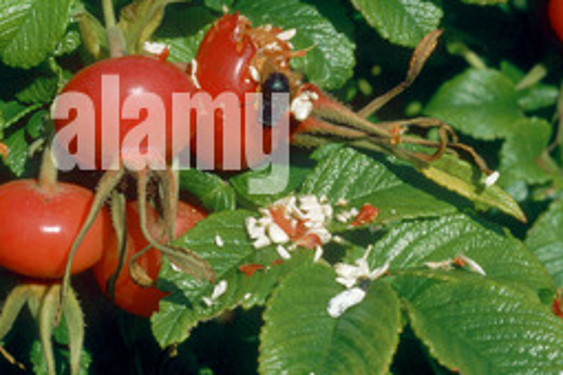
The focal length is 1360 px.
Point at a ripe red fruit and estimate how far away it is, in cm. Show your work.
Position in the image: (243, 93)
Edge pixels: (237, 168), (246, 18)
Size in pixels = √((246 - 237)² + (168 - 18)²) = 150 px
Physical size ≈ 2.6 cm
Depth = focal length × physical size / size in pixels = 1360 × 2.6 / 150 = 23.6 cm
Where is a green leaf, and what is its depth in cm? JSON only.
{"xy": [511, 358], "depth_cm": 22.2}
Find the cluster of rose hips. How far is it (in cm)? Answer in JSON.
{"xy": [151, 159], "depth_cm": 22.7}
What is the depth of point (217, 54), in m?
0.239
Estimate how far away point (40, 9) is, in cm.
24.4
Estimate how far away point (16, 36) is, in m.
0.244
